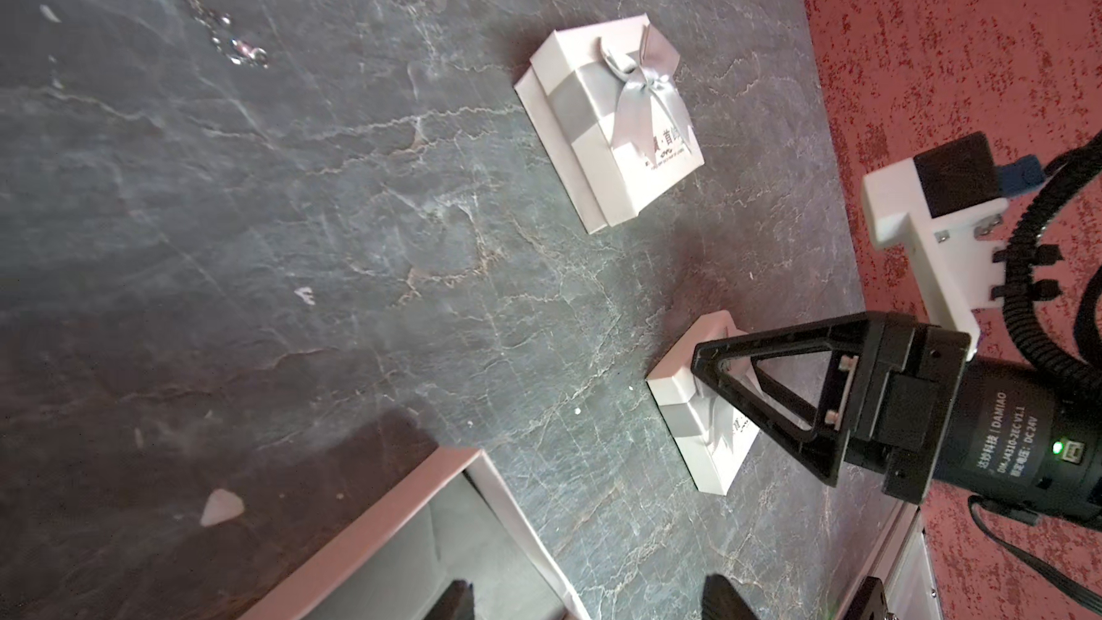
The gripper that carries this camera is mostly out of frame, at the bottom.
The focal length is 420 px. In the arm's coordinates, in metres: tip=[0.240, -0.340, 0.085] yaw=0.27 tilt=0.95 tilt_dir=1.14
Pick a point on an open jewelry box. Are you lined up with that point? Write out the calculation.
Open jewelry box: pixel (347, 551)
Spot straight below the gripper: (466, 552)
Error right in the picture ≈ -0.036 m
Error up in the picture ≈ 0.005 m
Picture right, in the arm's axes = (cos(yaw), sin(yaw)) = (cos(0.27), sin(0.27)) = (0.964, 0.267)
Picture up, in the arm's axes = (-sin(yaw), cos(yaw)) = (-0.267, 0.964)
Move = error right × picture right + error up × picture up = -0.036 × (0.964, 0.267) + 0.005 × (-0.267, 0.964) = (-0.036, -0.005) m
New position = tip + move = (0.240, -0.340) + (-0.036, -0.005) = (0.204, -0.345) m
Length of the move = √((-0.036)² + (-0.005)²) = 0.036 m
Lined up (within 0.02 m)? 0.036 ≥ 0.02, so no
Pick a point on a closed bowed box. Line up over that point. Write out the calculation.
Closed bowed box: pixel (615, 116)
Spot straight below the gripper: (466, 552)
Error right in the picture ≈ 0.046 m
Error up in the picture ≈ 0.165 m
Picture right, in the arm's axes = (cos(yaw), sin(yaw)) = (cos(0.27), sin(0.27)) = (0.964, 0.267)
Picture up, in the arm's axes = (-sin(yaw), cos(yaw)) = (-0.267, 0.964)
Move = error right × picture right + error up × picture up = 0.046 × (0.964, 0.267) + 0.165 × (-0.267, 0.964) = (0.000, 0.171) m
New position = tip + move = (0.240, -0.340) + (0.000, 0.171) = (0.240, -0.169) m
Length of the move = √(0.000² + 0.171²) = 0.171 m
Lined up before the move (within 0.02 m)? 0.171 ≥ 0.02, so no
